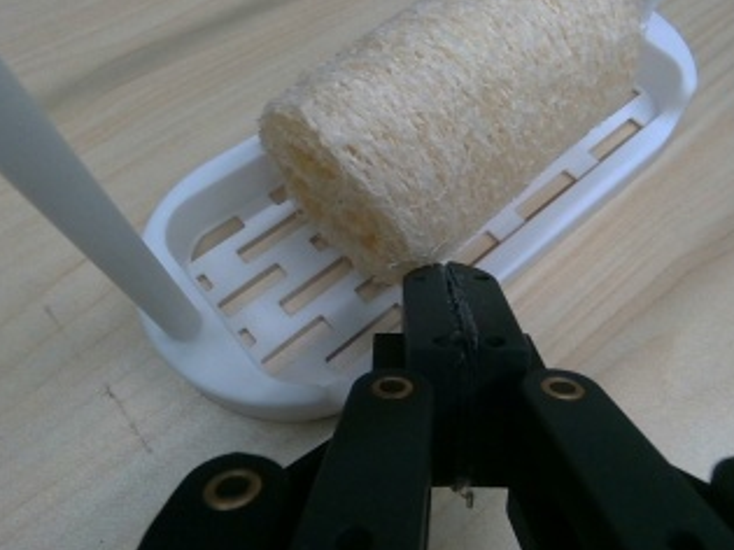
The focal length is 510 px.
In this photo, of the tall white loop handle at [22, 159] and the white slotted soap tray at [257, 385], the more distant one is the white slotted soap tray.
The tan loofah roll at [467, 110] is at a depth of 98mm.
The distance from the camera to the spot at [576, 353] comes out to 120mm.
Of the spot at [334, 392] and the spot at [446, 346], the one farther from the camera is the spot at [334, 392].
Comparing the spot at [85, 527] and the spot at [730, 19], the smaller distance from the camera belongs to the spot at [85, 527].
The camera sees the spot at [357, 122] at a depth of 91mm.
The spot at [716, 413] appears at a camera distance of 113mm.
